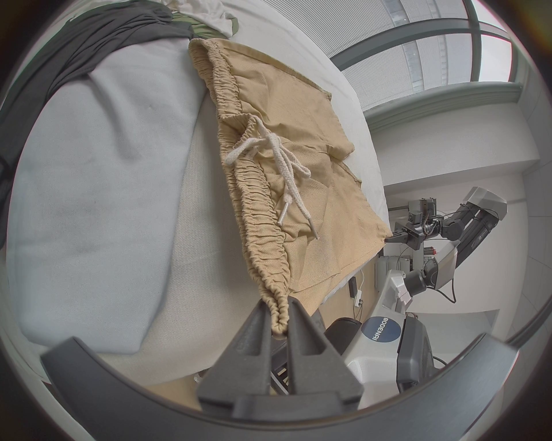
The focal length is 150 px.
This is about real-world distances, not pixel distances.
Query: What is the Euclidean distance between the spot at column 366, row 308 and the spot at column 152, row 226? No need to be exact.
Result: 2.49 m.
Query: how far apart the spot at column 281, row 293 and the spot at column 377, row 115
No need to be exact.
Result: 2.11 m.
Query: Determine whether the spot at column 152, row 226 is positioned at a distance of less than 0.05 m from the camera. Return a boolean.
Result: False
